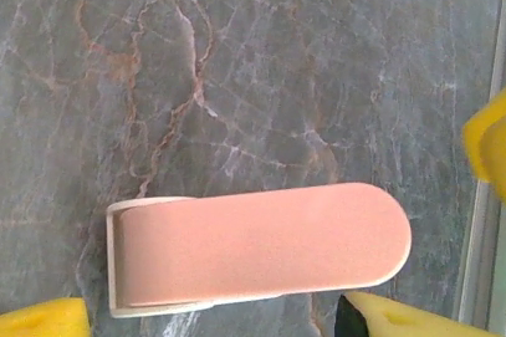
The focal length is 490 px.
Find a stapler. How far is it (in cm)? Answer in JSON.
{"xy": [255, 248], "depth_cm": 11.4}
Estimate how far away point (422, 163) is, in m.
0.220
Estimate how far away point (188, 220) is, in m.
0.114
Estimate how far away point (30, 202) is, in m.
0.125
